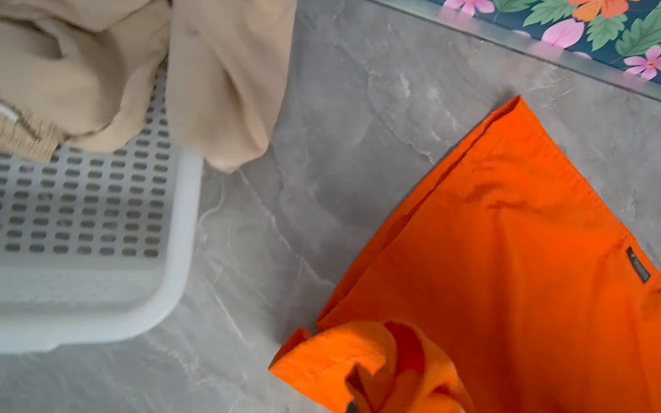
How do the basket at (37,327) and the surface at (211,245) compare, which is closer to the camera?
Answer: The basket at (37,327) is nearer.
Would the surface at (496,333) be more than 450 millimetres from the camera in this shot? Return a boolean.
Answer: false
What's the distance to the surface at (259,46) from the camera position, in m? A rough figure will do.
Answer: 0.28 metres from the camera.
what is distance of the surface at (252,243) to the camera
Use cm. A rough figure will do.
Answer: Approximately 34 centimetres.
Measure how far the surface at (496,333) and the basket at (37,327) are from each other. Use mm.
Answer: ~342 millimetres
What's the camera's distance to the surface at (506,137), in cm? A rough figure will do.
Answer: Maybe 38 centimetres.
